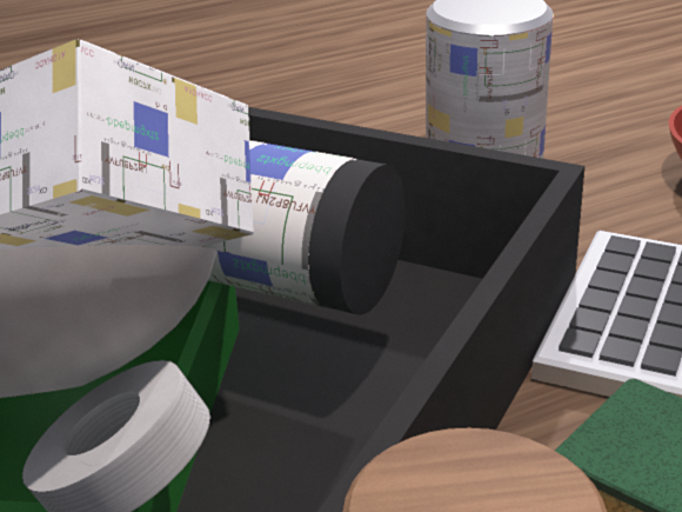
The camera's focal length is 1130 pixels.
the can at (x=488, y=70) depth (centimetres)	64.1
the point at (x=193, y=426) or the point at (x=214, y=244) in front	point at (x=193, y=426)
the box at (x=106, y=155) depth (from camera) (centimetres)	39.7
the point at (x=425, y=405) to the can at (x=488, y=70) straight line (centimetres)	29.3
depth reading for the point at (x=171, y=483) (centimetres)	45.1
